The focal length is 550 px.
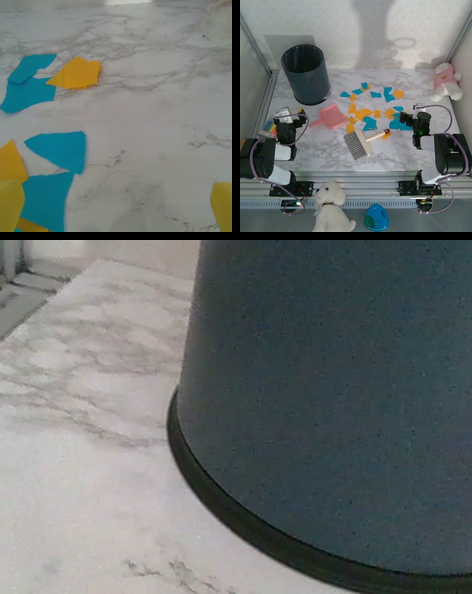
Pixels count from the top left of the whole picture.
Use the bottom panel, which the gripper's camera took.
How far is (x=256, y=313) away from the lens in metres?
0.218

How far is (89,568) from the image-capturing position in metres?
0.233

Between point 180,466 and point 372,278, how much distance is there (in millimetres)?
151

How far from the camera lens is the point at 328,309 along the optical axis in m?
0.194

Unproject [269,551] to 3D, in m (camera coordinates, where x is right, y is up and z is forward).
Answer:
(0.015, -0.063, 0.255)

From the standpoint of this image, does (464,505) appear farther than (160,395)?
No

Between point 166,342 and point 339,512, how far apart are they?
219 mm

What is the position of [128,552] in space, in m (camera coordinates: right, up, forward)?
(-0.049, -0.061, 0.243)

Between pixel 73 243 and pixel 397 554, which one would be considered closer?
pixel 397 554

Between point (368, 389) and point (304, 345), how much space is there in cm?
2.9

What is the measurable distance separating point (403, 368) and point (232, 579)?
0.390ft

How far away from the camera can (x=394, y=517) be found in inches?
8.98

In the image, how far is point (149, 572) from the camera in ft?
0.777

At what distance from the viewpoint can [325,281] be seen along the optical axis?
0.191 meters

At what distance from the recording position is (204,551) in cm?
25.2

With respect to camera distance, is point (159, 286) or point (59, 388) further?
point (159, 286)

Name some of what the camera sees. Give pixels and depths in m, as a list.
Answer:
- dark bin (401, 337): 0.186 m

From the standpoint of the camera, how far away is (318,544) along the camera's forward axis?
246 mm
